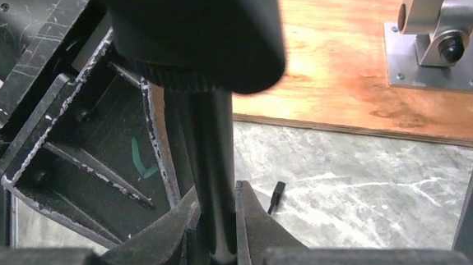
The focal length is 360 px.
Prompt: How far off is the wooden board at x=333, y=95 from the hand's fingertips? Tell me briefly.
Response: About 0.261 m straight-line.

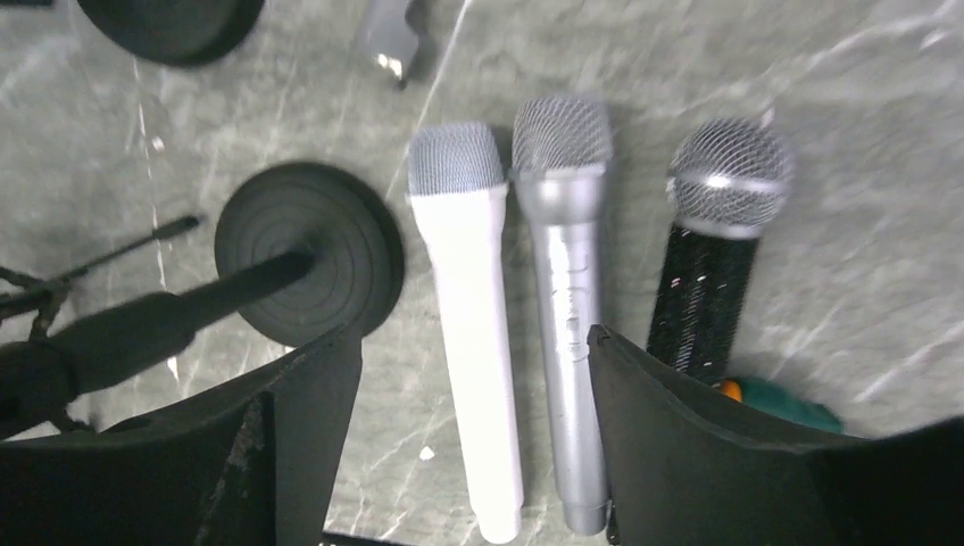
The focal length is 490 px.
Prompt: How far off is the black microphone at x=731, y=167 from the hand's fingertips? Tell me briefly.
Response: About 0.130 m straight-line.

